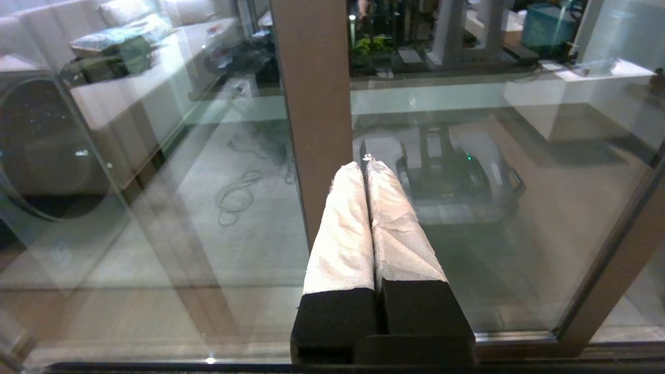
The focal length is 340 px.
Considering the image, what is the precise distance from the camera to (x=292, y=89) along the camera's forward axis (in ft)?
1.280

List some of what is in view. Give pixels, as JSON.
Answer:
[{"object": "washing machine", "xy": [42, 145]}, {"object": "glass", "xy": [493, 208]}]

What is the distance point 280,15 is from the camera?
0.340 meters

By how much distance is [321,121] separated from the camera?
419mm

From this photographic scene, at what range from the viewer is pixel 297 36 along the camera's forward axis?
354mm

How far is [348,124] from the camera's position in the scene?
1.383 ft

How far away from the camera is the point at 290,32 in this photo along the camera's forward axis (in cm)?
35.0

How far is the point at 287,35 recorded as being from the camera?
1.153 feet

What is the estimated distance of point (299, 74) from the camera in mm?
380
